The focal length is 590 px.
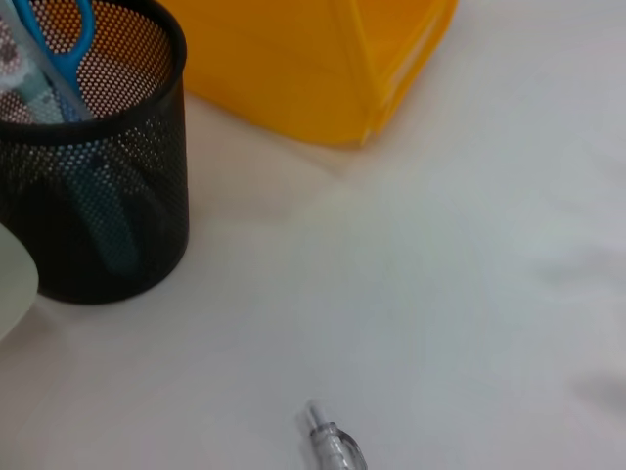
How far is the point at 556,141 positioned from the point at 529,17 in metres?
0.132

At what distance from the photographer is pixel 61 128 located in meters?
0.182

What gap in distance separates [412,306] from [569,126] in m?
0.180

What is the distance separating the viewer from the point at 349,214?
309 mm

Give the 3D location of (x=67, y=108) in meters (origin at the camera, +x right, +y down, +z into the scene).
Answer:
(-0.089, -0.048, 0.225)

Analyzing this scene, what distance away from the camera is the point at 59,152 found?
0.189 meters

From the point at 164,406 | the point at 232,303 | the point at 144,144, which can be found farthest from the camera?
the point at 232,303

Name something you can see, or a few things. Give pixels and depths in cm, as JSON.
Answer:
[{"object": "pen holder", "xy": [93, 196], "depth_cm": 21.1}, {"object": "yellow bin", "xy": [313, 59], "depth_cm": 27.7}]

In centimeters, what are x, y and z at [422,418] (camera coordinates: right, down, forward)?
(4.8, 7.5, 24.8)

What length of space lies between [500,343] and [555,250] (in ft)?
0.228

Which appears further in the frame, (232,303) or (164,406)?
(232,303)

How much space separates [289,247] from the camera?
0.957 feet

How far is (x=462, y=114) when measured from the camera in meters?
0.370

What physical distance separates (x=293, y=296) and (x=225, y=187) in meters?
0.073

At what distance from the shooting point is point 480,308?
28.4cm

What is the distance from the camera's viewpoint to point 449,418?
0.816ft

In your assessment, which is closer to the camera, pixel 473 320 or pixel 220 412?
pixel 220 412

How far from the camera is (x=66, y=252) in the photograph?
23.1 cm
